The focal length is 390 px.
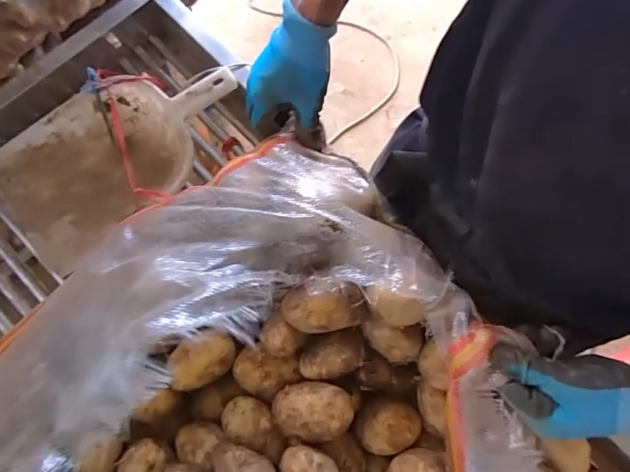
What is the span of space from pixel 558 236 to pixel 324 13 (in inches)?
10.94

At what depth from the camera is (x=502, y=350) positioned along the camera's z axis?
15.22 inches

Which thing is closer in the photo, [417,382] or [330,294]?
[330,294]

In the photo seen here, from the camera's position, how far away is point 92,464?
0.345 m

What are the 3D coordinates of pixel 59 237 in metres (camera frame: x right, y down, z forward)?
(-0.331, 0.002, 0.484)

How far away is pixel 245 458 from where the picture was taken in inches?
13.61

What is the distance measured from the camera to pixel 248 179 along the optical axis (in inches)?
16.04

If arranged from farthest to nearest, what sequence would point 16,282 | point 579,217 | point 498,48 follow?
point 16,282
point 579,217
point 498,48

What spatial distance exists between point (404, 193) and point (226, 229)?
0.670ft

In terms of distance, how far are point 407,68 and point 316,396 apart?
66.18 inches

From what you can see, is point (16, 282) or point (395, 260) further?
point (16, 282)

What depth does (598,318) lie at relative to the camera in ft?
1.186

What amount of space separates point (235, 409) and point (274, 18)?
1727mm

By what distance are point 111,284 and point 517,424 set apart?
406mm

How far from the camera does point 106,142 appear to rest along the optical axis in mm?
524

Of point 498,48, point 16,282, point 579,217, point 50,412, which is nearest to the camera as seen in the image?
point 498,48

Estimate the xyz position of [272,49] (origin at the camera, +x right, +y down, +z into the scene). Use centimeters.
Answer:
(-4.5, -19.4, 40.9)

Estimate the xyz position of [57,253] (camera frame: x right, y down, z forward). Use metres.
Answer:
(-0.331, 0.022, 0.481)

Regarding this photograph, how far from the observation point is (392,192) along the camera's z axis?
481 millimetres

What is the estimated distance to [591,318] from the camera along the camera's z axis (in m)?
0.364

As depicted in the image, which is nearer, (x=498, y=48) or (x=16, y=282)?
(x=498, y=48)

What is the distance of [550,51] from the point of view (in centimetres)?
19.9

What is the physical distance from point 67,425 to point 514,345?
0.424 metres
